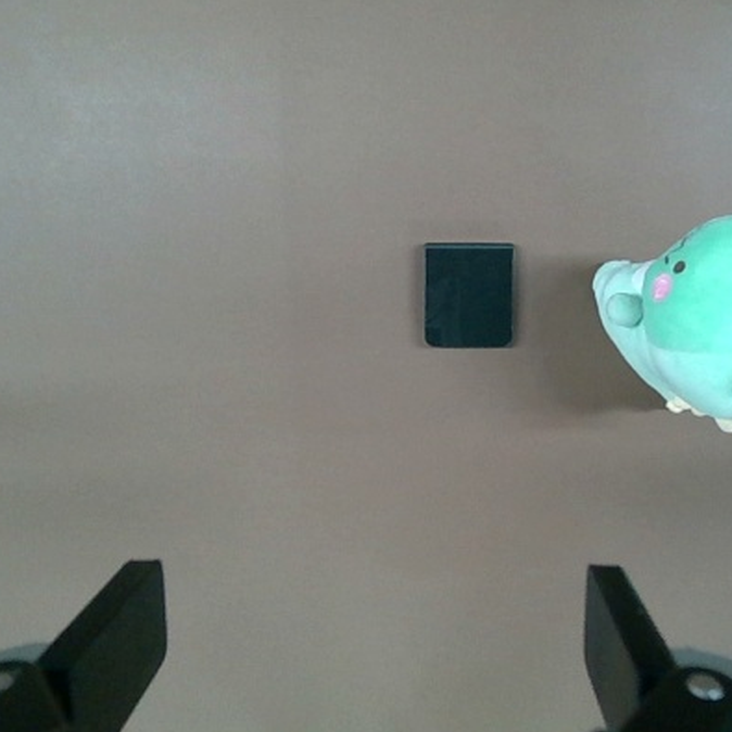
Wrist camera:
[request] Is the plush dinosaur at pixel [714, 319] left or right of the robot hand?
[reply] right
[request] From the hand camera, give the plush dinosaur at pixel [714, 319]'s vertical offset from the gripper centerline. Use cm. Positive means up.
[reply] 3.1
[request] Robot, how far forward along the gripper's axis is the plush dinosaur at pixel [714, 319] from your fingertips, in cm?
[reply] 25.6
